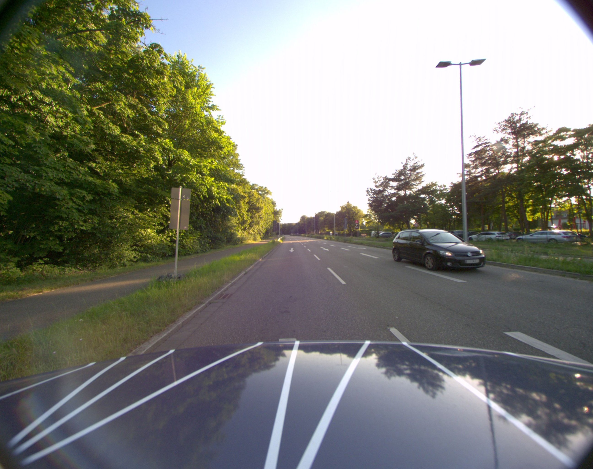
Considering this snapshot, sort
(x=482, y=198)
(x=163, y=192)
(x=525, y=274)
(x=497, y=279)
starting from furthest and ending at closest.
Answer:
1. (x=482, y=198)
2. (x=163, y=192)
3. (x=525, y=274)
4. (x=497, y=279)

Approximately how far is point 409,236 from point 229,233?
59.2 feet

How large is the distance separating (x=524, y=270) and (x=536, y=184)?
33.5 metres

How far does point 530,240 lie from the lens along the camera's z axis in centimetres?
2301

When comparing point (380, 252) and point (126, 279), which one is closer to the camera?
point (126, 279)

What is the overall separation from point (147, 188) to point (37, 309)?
282 inches

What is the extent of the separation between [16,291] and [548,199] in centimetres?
4778

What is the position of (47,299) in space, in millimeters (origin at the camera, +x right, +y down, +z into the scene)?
(-6322, 1577, 5256)

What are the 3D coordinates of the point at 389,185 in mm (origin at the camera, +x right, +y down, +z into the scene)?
(16820, -9290, 38021)

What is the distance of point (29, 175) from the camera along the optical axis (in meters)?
6.18

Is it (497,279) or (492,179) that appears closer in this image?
(497,279)

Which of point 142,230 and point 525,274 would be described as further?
point 142,230

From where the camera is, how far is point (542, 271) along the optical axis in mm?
6961

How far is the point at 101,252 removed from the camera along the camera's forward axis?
31.1ft

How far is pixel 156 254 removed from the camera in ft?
36.7

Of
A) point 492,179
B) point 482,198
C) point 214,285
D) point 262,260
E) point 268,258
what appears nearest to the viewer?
point 214,285

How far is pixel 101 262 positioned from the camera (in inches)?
340

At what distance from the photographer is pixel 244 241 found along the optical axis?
33652 millimetres

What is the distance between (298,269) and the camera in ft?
32.5

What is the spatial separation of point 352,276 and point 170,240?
11381 mm

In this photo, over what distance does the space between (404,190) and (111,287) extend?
128 ft

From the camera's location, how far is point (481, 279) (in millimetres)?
6813

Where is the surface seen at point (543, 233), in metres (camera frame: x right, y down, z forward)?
(24.40, -0.28, 20.64)
